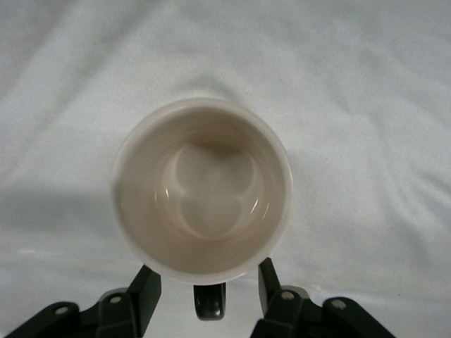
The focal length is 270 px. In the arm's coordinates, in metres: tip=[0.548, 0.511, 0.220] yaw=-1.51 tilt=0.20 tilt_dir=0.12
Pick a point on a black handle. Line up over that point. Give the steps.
Black handle: pixel (210, 303)
Going straight down, the gripper lands at: (209, 269)
Error right in the image ≈ -0.002 m
Error up in the image ≈ -0.029 m
Image right, in the arm's axes = (cos(yaw), sin(yaw)) = (cos(-1.51), sin(-1.51)) = (0.061, -0.998)
Image up, in the arm's axes = (-sin(yaw), cos(yaw)) = (0.998, 0.061)
Move = error right × image right + error up × image up = -0.002 × (0.061, -0.998) + (-0.029) × (0.998, 0.061) = (-0.029, 0.000) m
Target = tip + move = (0.548, 0.511) + (-0.029, 0.000) = (0.519, 0.511) m
Distance to move = √((-0.029)² + 0.000²) = 0.029 m
Lined up before the move (within 0.02 m)? 0.029 ≥ 0.02, so no
